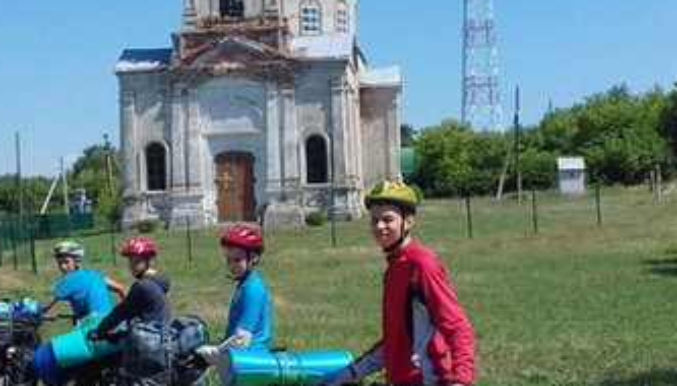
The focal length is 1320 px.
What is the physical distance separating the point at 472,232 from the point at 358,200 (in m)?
14.2

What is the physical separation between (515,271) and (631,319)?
33.1 feet

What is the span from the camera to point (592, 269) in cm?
2616

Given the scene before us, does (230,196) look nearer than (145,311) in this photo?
No

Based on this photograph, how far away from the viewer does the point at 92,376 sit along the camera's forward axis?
1029cm

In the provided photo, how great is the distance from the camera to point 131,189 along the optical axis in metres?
54.9

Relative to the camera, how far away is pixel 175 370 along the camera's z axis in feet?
28.2

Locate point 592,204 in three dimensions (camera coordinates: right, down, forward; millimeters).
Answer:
(10814, 466, 57387)

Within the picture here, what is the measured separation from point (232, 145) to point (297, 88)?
3.62 meters

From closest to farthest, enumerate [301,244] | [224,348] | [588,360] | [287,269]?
[224,348] < [588,360] < [287,269] < [301,244]

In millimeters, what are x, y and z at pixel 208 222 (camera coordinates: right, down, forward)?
(-5411, 1225, 54758)

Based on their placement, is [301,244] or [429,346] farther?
[301,244]

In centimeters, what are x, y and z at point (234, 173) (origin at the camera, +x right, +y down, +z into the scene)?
(-435, -81, 5529)

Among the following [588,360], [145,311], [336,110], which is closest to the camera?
[145,311]

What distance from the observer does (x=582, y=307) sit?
748 inches

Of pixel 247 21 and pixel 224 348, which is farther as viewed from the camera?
pixel 247 21

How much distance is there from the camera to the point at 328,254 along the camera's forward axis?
35920 millimetres

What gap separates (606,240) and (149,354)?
27.1m

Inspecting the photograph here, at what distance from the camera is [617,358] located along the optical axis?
13.6 meters

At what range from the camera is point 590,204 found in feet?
189

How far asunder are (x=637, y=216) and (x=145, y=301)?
1509 inches

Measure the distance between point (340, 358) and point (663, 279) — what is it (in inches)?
650

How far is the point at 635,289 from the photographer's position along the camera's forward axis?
21.1 metres
